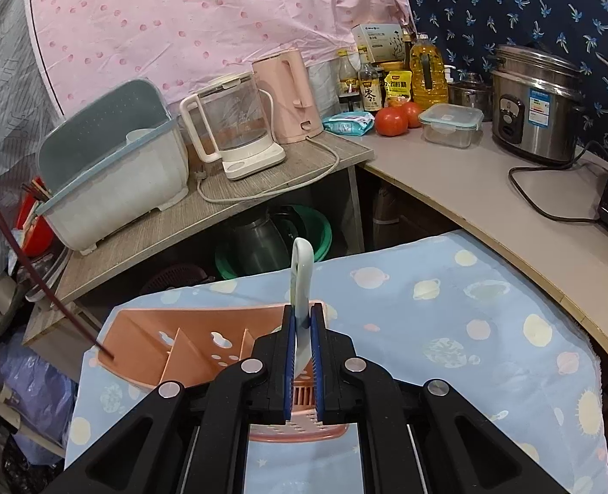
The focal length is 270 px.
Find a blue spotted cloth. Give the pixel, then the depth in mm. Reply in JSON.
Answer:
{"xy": [453, 329], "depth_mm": 260}

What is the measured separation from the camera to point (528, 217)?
0.309 m

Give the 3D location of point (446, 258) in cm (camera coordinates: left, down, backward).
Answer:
(-20.5, 1.7, -34.6)

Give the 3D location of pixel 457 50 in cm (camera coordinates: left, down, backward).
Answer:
(-56.6, -72.3, -65.7)

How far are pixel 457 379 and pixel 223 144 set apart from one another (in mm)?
617

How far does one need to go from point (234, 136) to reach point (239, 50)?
337mm

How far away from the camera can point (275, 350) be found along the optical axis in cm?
9.1

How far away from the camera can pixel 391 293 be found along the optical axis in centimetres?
32.6

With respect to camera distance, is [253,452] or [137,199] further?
[137,199]

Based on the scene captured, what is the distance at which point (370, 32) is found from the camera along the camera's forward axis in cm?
72.5

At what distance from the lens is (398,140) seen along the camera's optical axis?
23.88 inches

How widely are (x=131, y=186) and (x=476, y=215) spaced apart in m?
0.637

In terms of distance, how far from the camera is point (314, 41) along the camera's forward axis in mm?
685

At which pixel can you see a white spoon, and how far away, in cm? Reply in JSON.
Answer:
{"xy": [302, 285], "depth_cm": 10.6}

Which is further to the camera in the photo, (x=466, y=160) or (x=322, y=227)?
(x=322, y=227)

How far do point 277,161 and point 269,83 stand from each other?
0.695 ft

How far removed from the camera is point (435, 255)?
0.356 m

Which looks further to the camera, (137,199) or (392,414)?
(137,199)

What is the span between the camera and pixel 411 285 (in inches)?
12.87
